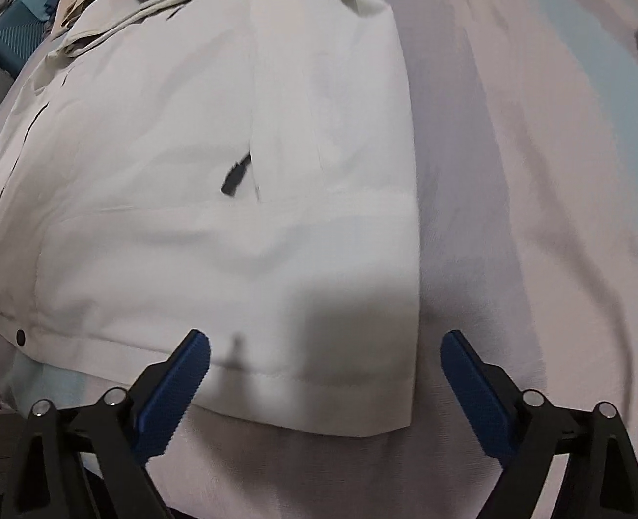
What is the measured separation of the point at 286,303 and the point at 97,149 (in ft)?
0.727

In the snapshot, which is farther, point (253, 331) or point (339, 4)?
point (339, 4)

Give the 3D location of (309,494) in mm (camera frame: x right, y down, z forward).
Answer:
(-6, 127, 124)

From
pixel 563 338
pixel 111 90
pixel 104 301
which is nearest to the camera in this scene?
pixel 563 338

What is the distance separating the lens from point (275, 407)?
13.8cm

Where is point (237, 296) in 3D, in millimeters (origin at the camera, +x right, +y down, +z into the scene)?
(-43, 20, 154)

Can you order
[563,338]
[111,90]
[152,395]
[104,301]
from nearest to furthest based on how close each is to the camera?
[152,395] → [563,338] → [104,301] → [111,90]

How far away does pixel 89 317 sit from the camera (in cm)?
16.5

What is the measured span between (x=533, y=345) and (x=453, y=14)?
0.933 feet

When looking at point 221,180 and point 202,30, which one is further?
point 202,30

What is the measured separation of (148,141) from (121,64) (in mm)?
171

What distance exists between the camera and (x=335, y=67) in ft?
0.573

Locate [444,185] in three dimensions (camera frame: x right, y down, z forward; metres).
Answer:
(0.070, -0.041, 0.152)

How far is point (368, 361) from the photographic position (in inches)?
5.35

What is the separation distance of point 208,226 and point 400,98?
5.48 inches

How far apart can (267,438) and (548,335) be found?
0.520ft

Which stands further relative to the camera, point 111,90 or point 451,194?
point 111,90

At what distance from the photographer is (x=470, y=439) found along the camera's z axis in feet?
0.380

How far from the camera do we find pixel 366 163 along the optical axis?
15.6 cm

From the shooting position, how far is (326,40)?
7.26 inches

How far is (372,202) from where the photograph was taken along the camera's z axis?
0.152 meters

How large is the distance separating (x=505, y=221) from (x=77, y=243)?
0.291 meters

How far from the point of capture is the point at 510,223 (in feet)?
0.459
